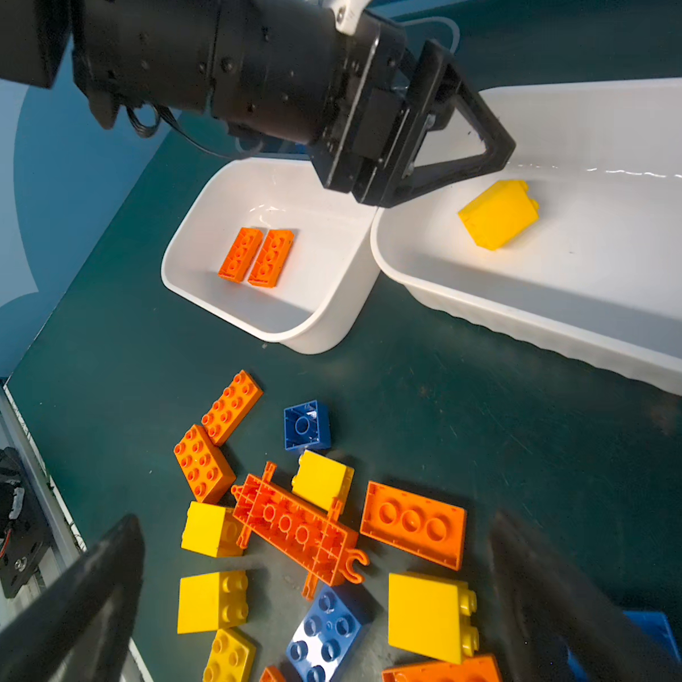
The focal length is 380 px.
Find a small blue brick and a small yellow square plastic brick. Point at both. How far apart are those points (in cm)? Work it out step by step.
Small blue brick: at (306, 418), depth ≈ 30.8 cm
Small yellow square plastic brick: at (503, 209), depth ≈ 28.9 cm
Difference across the image ≈ 21.2 cm
Depth difference = 30.8 − 28.9 = 1.9 cm
Straight-line distance = √(difference across the image² + depth difference²) = √(21.2² + 1.9²) = 21.3 cm
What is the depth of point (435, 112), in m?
0.185
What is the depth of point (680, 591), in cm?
18.6
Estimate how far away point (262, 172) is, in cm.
43.1
